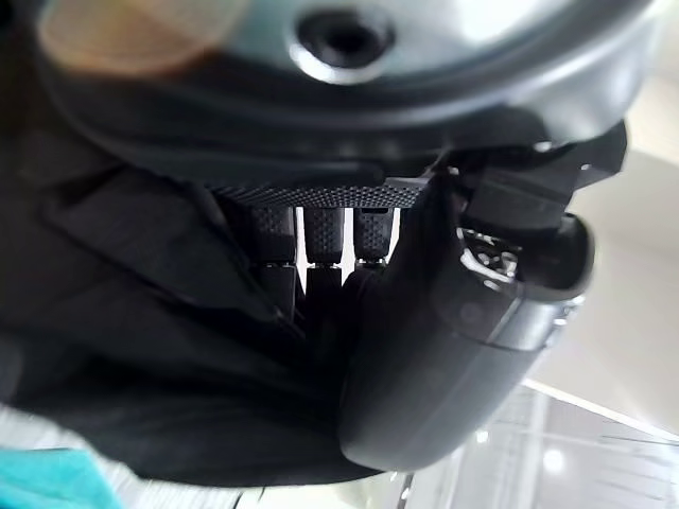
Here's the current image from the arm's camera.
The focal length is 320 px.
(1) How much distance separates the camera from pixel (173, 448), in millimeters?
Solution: roughly 100 mm
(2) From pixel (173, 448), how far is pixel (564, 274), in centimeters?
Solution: roughly 11.8 cm
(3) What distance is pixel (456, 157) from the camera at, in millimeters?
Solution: roughly 66 mm
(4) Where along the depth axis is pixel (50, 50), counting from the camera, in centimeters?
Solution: roughly 4.6 cm
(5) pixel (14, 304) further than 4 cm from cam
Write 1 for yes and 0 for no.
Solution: 1
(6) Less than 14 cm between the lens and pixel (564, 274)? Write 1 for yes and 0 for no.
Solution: 1
